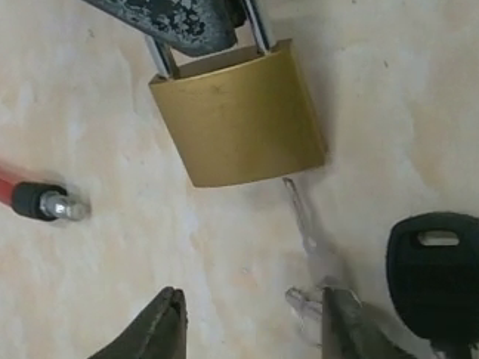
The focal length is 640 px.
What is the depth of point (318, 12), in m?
0.160
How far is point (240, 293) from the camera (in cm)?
19.8
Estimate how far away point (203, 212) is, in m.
0.208
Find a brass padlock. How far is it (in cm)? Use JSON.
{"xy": [234, 98], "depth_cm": 15.0}
